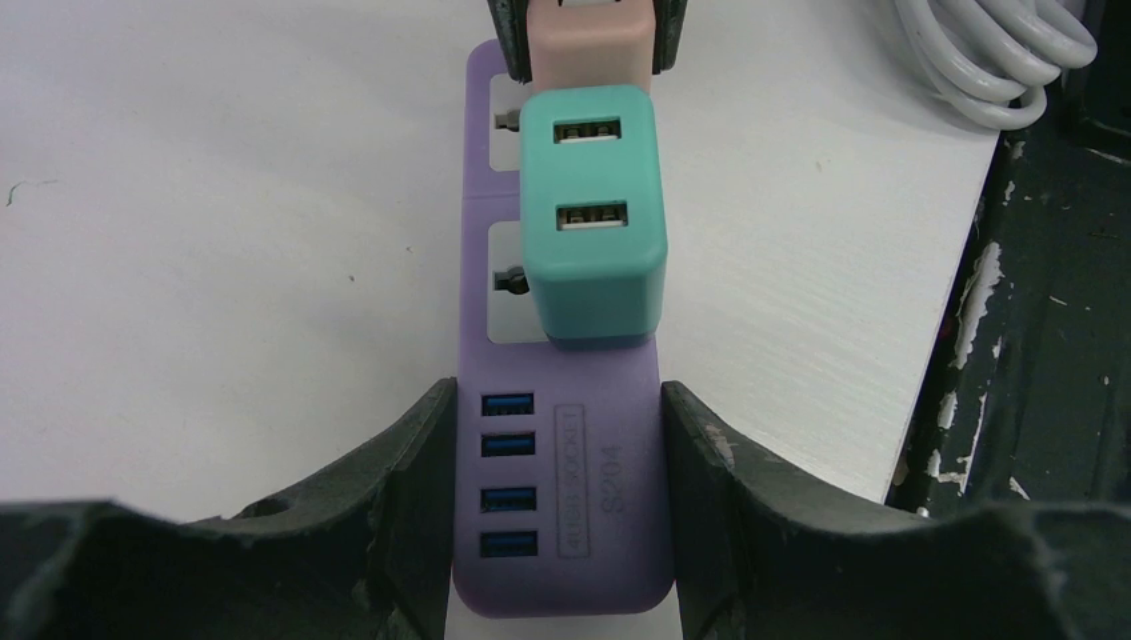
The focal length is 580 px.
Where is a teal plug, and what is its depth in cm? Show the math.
Pixel: (595, 232)
Edge pixels: (522, 221), (663, 213)
Apparent span = √((663 − 522)² + (221 − 213)²) = 141 px
Actual span ≈ 2.5 cm
Depth = focal length × actual span ÷ apparent span = 580 × 2.5 ÷ 141 = 10.3 cm
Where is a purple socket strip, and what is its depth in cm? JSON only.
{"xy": [563, 546], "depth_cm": 12.3}
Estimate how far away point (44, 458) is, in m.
0.169
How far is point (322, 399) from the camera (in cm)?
17.2
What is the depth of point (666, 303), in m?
0.180
